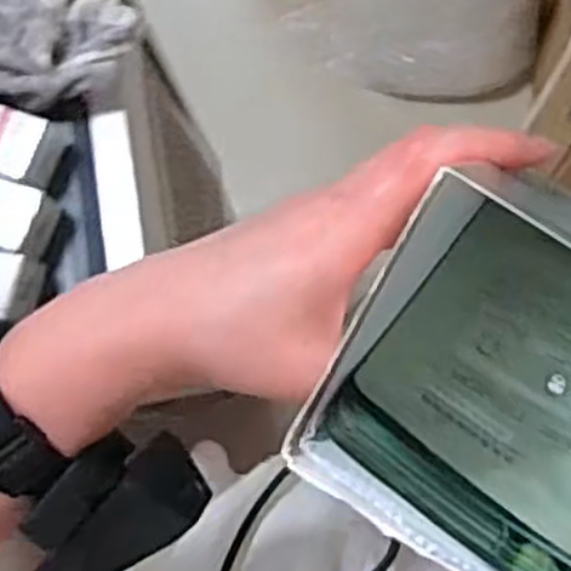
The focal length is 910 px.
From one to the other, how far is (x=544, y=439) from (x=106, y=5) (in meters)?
0.45

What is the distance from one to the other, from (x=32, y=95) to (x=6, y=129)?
0.091 feet

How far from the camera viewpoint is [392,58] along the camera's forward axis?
1.33 m

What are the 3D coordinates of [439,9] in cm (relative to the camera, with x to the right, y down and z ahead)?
(21.4, -38.4, 122.5)

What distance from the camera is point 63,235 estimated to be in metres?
0.59

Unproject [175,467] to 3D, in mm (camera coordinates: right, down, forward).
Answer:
(-37, 62, 329)

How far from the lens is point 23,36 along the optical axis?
1.836 feet

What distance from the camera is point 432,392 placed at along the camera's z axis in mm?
256

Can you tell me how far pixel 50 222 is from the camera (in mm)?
562

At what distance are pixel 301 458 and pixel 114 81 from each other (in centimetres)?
40.9

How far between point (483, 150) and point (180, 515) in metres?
0.16

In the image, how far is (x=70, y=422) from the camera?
318 mm

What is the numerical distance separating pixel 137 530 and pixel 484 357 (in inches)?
5.45

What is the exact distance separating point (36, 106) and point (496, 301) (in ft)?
1.24

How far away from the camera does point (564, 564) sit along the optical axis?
22.5 centimetres

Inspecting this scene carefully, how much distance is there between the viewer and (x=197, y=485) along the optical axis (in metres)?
0.33

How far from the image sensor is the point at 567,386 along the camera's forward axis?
0.28 metres

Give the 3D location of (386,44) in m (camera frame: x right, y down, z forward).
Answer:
(0.149, -0.358, 1.317)
